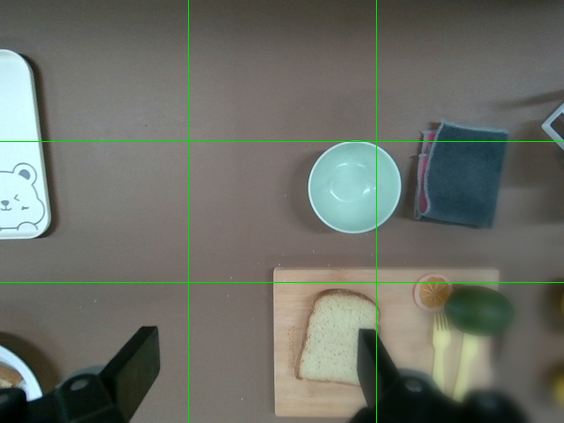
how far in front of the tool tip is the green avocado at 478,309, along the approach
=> 26.5 centimetres
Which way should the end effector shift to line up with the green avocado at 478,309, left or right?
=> Right
